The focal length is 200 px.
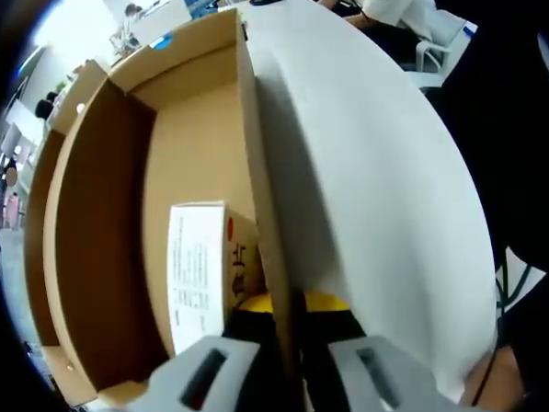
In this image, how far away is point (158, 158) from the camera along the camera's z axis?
0.566 feet

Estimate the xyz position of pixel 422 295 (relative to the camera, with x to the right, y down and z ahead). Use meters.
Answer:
(0.114, 0.071, 0.106)

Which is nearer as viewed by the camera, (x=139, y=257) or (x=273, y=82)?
(x=139, y=257)

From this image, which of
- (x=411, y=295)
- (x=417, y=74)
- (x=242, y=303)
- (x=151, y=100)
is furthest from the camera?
(x=417, y=74)

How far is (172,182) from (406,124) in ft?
0.75

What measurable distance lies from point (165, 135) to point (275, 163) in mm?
133

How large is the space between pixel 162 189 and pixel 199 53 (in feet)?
0.46

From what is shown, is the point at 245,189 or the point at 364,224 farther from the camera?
the point at 245,189

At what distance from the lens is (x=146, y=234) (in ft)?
0.50

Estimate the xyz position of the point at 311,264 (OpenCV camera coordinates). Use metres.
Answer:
(0.025, 0.040, 0.128)

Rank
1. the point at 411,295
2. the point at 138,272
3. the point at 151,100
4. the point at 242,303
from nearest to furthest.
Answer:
the point at 242,303 < the point at 411,295 < the point at 138,272 < the point at 151,100

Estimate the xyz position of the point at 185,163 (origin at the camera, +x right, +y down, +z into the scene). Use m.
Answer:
(-0.084, -0.039, 0.165)

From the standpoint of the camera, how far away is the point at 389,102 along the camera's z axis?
15.2cm

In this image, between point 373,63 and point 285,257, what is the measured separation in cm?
24.6

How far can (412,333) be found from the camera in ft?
0.33

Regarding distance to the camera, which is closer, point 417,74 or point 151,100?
point 151,100

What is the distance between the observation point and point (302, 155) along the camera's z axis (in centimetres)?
14.9

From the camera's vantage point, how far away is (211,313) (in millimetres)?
69

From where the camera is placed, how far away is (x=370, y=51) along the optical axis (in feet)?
0.59

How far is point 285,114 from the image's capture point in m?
0.16

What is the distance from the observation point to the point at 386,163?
0.452ft

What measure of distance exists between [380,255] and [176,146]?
0.677 ft
